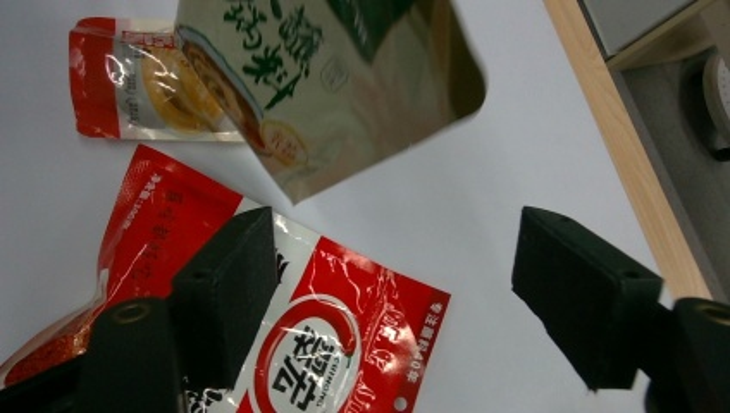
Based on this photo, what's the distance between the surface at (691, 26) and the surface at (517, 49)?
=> approx. 128.2 centimetres
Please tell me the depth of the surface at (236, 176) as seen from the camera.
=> approx. 25.3 centimetres
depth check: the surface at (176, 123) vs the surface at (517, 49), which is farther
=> the surface at (517, 49)
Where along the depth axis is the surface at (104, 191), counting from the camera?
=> approx. 22.5 centimetres
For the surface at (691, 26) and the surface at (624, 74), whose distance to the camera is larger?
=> the surface at (624, 74)
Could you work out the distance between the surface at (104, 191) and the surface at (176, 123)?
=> approx. 6.0 centimetres
